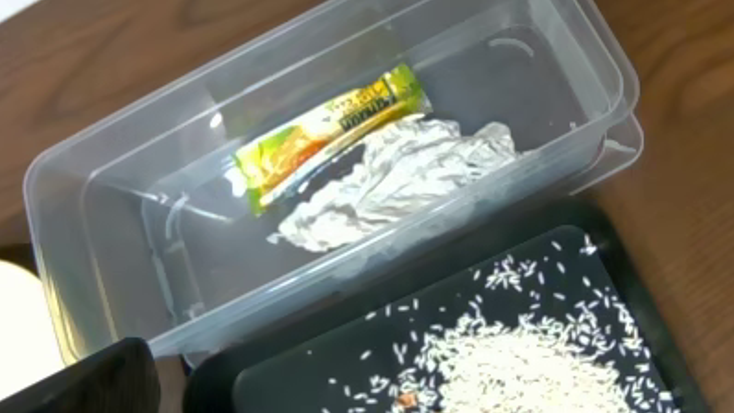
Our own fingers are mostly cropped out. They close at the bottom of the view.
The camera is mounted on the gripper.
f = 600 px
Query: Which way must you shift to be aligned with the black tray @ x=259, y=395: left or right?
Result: Should be left.
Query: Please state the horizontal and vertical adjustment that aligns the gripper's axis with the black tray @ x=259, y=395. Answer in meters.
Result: Move the gripper 0.118 m left and 0.212 m down.
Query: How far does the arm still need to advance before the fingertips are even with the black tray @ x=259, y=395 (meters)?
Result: 0.211 m.
